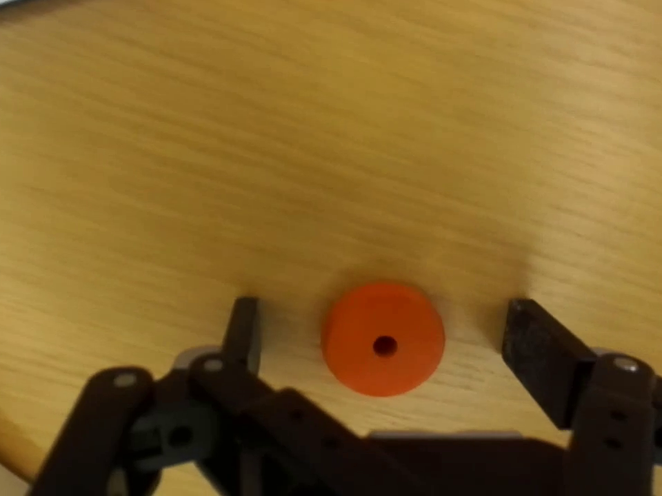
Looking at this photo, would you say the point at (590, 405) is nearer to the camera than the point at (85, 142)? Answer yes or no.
Yes
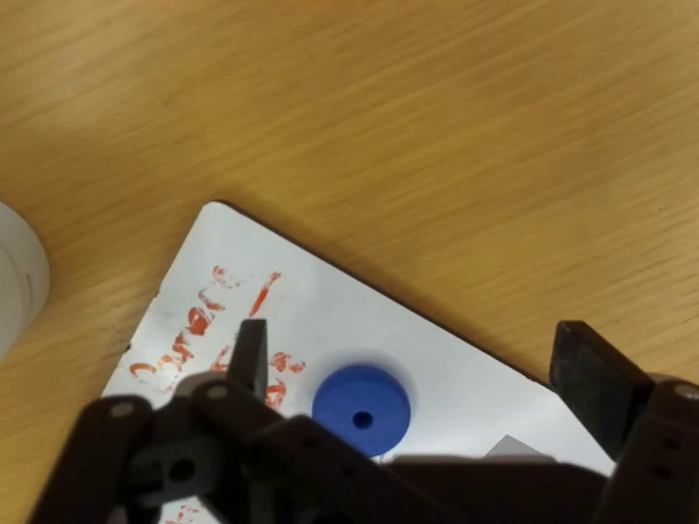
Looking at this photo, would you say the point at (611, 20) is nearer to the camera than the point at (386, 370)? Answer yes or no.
Yes
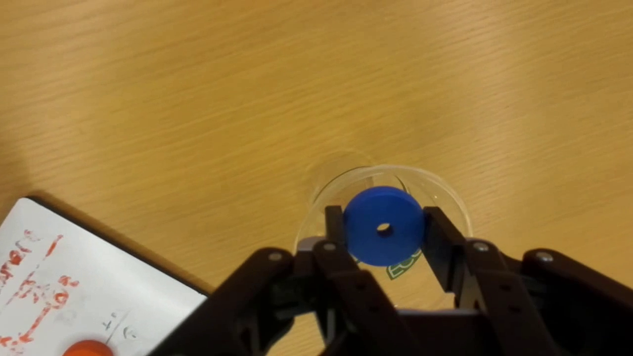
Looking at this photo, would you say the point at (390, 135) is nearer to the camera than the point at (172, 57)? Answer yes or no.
No
